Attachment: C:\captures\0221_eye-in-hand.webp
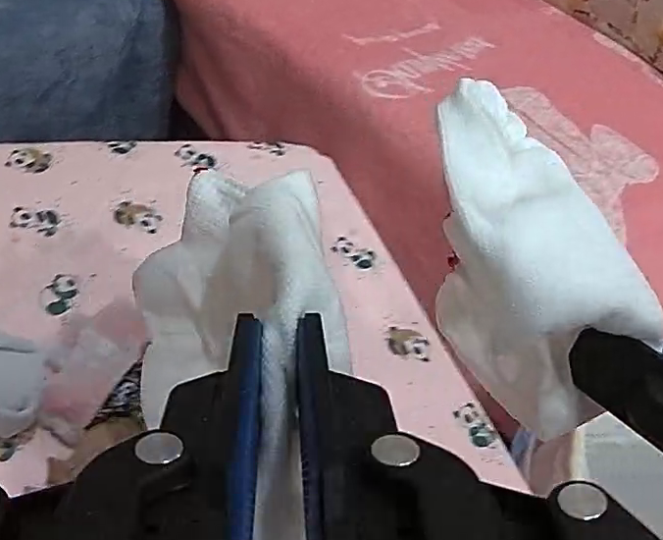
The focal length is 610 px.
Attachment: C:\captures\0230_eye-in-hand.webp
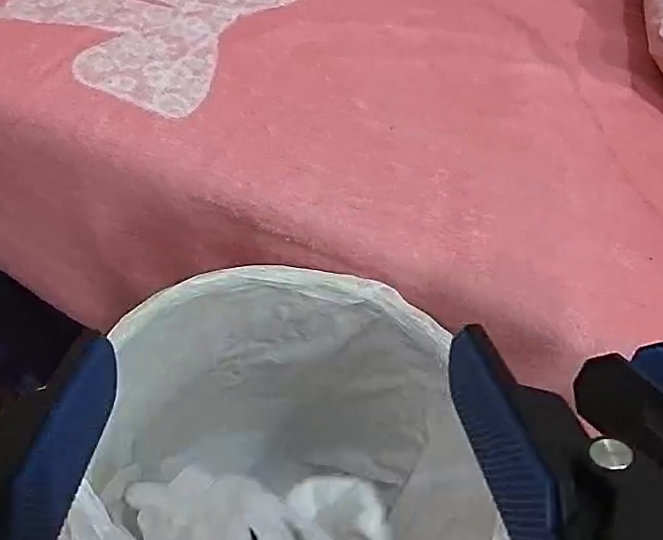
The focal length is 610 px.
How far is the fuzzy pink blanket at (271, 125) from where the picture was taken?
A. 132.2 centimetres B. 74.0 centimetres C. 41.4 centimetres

C.

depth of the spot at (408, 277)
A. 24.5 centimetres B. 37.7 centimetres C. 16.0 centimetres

B.

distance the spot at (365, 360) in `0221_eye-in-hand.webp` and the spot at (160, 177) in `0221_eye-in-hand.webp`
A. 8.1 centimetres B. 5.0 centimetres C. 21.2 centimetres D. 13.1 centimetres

C.

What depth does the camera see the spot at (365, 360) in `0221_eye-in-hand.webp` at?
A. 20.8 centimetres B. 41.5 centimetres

B.

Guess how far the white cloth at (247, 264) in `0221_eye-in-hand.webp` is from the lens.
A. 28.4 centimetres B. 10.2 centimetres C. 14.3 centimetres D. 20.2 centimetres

C.

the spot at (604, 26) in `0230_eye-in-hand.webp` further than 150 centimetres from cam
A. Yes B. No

B.

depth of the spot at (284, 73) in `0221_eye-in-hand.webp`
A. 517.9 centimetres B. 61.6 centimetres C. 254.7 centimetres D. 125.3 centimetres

B.

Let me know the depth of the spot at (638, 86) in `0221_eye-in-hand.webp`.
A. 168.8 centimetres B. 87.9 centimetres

B.

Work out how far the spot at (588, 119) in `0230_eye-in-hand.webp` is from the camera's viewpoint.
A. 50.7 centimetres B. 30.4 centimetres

A.

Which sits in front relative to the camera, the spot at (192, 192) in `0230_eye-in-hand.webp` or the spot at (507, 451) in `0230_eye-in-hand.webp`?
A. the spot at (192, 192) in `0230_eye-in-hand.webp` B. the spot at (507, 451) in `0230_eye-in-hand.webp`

B.

